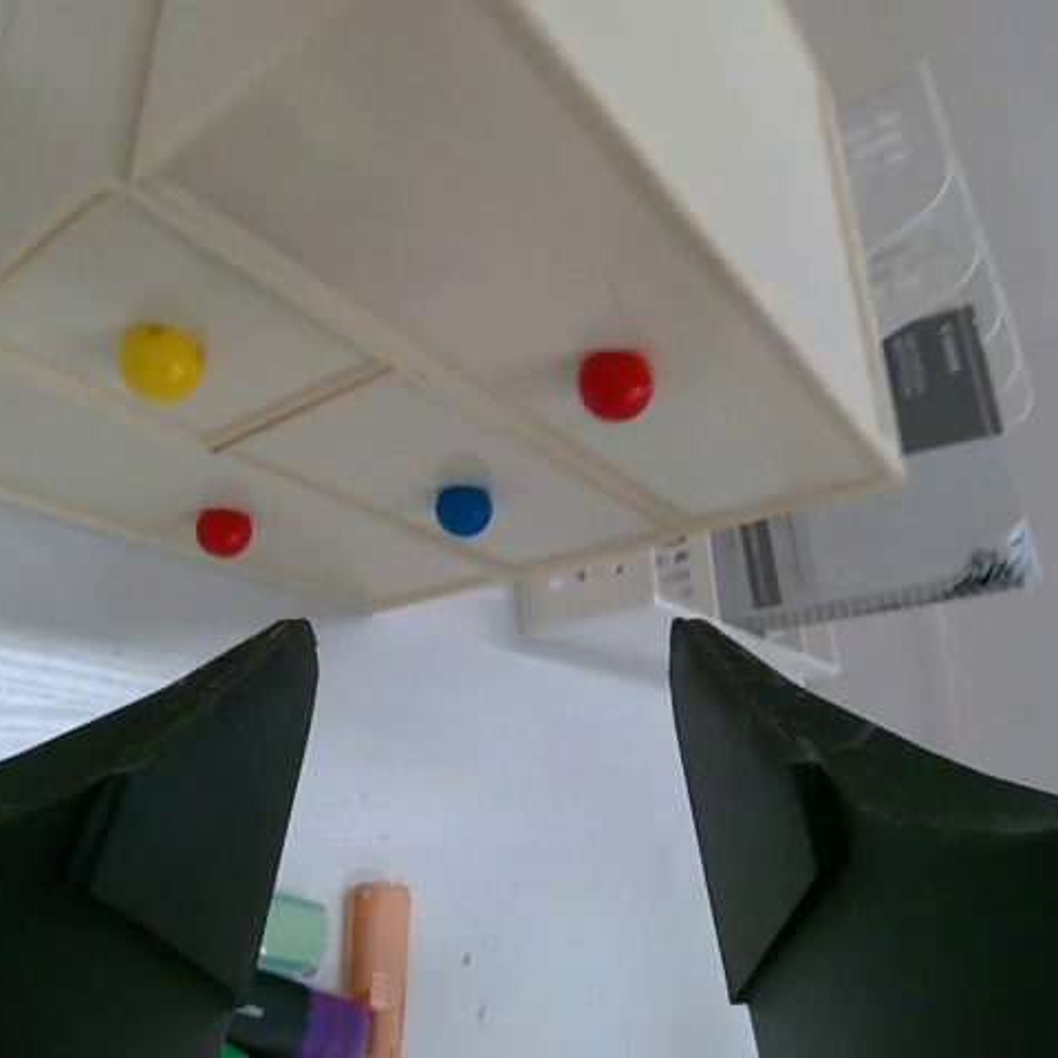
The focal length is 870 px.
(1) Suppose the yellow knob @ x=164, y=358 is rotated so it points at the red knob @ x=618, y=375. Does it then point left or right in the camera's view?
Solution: right
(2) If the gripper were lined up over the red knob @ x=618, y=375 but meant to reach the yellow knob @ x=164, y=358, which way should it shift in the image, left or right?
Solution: left
